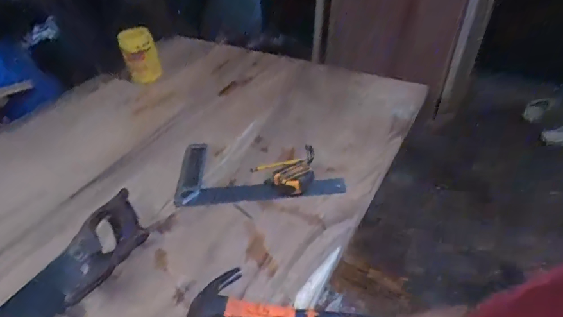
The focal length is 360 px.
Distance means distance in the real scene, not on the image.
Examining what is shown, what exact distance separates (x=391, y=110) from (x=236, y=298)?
2.585 ft

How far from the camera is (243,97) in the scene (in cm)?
127.4

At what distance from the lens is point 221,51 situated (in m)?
1.259

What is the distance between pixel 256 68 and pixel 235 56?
10.9 cm

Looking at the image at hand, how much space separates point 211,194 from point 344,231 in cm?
28.2

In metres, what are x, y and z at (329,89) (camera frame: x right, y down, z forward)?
(0.146, -0.210, 1.105)

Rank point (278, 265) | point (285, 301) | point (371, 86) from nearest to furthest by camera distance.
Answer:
point (285, 301)
point (278, 265)
point (371, 86)

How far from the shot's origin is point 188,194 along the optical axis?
0.763m

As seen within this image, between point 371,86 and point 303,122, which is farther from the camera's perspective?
point 303,122

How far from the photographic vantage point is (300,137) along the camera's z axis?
4.188 feet

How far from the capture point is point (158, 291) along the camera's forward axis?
2.019 ft

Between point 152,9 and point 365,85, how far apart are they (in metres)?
0.785

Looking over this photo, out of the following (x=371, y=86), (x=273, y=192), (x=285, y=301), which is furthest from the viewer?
(x=371, y=86)

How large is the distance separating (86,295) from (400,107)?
0.956m

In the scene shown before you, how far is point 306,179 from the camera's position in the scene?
72.1 cm

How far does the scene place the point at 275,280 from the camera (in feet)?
1.986

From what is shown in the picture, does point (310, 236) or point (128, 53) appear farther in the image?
point (128, 53)

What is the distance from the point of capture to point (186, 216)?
28.63 inches

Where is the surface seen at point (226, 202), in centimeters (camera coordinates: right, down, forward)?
(-11.3, 9.0, 74.7)

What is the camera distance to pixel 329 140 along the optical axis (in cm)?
125.8

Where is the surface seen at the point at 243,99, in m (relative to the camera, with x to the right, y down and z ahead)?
(-0.132, -0.206, 1.275)

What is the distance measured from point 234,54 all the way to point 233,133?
0.281 meters

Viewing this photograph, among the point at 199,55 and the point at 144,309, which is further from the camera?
the point at 199,55
